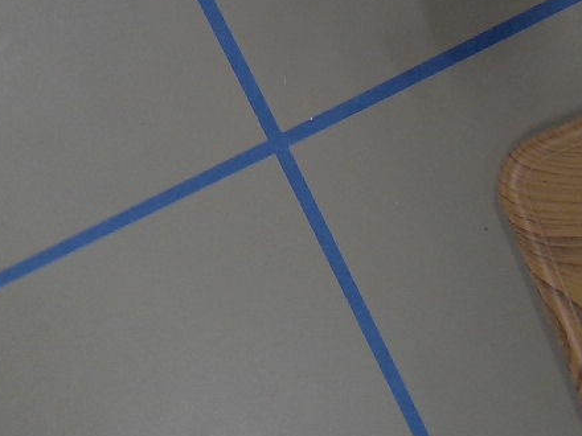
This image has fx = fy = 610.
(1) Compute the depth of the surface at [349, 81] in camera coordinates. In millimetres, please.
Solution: The depth is 395 millimetres.
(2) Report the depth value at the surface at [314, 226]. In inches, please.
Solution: 16.3 inches or so.
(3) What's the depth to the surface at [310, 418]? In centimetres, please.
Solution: About 43.6 centimetres from the camera.
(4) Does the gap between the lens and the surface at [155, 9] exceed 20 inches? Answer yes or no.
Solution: No
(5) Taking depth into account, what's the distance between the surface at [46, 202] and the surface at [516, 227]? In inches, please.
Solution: Approximately 12.5 inches.
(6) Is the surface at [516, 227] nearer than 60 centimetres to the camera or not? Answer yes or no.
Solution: Yes
